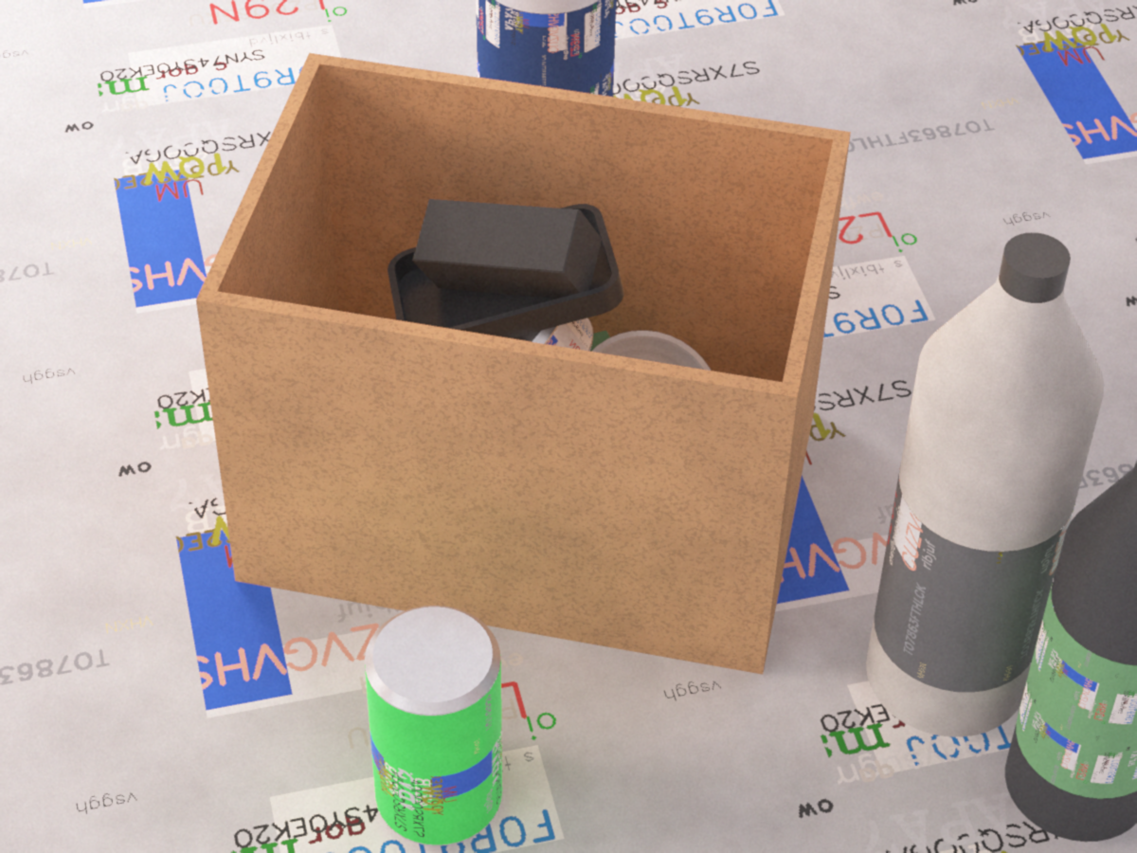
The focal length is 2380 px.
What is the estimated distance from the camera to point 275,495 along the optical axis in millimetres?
1273

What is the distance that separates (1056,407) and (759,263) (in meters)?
0.28

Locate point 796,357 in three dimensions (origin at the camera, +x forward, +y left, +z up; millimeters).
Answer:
(1153, -111, 33)

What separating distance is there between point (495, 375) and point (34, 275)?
454mm

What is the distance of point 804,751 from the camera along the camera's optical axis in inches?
49.72

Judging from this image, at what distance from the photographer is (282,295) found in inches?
51.35

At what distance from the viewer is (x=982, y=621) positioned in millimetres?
1197

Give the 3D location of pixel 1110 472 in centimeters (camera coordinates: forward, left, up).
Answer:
(140.1, -32.0, -2.7)

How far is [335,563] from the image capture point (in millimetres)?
1305

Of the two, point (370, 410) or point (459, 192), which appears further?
point (459, 192)

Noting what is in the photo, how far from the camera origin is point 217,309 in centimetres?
117.6

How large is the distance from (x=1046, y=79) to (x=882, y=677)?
0.56 metres

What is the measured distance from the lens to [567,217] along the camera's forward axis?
4.074 feet

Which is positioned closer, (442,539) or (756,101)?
(442,539)

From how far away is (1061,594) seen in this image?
3.691ft

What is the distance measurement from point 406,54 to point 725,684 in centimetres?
57.7

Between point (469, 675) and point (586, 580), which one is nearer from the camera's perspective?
point (469, 675)
